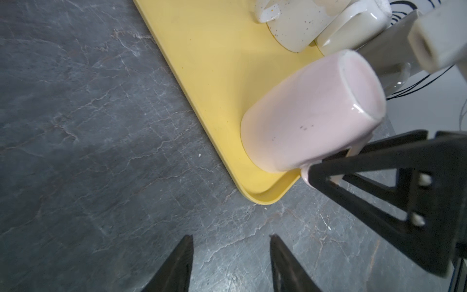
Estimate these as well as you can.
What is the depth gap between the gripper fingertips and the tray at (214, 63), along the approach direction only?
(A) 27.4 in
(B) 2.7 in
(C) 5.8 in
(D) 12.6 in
C
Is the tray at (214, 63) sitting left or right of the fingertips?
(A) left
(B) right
A
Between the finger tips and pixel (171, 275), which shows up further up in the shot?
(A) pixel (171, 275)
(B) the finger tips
B
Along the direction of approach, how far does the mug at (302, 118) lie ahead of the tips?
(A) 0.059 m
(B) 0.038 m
A
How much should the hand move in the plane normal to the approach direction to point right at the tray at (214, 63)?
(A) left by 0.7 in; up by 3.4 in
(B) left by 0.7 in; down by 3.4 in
A
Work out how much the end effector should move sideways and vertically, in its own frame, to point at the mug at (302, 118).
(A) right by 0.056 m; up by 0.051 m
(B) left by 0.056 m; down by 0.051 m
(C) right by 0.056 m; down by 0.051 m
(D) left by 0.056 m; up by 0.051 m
A
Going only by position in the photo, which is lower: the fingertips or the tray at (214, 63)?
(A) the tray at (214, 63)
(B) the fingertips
B
